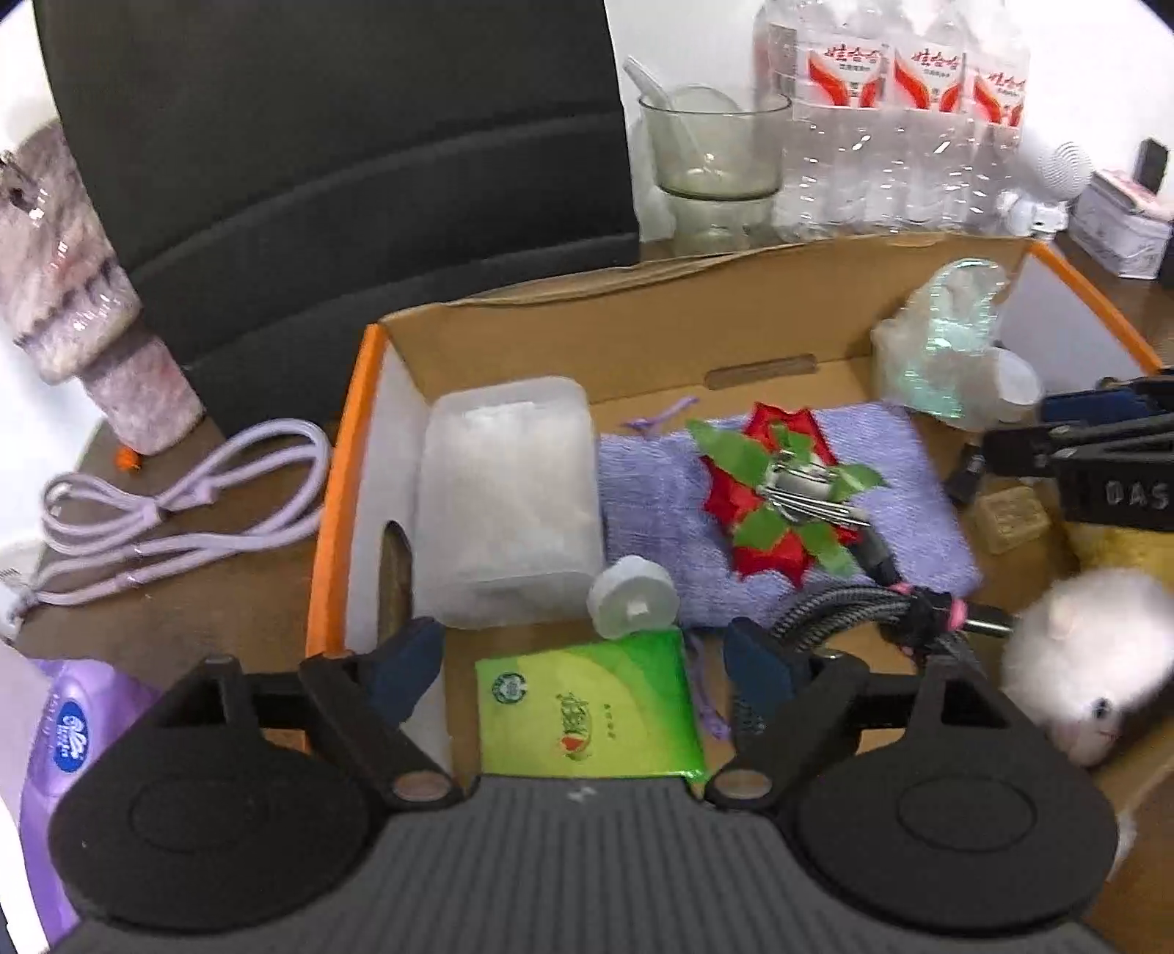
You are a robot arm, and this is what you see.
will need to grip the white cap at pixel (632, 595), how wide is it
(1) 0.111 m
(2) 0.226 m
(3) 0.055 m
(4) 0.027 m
(4) 0.027 m

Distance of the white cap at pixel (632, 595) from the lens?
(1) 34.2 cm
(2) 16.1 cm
(2) 16.1 cm

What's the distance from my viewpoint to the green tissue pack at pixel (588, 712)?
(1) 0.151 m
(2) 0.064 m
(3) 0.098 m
(1) 0.151 m

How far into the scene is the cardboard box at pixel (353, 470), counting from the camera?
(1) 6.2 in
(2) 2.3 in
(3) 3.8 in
(1) 6.2 in

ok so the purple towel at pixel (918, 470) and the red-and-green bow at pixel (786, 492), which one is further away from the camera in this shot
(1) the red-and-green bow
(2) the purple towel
(2) the purple towel

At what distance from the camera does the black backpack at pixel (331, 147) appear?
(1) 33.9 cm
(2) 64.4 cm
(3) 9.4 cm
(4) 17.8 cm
(4) 17.8 cm

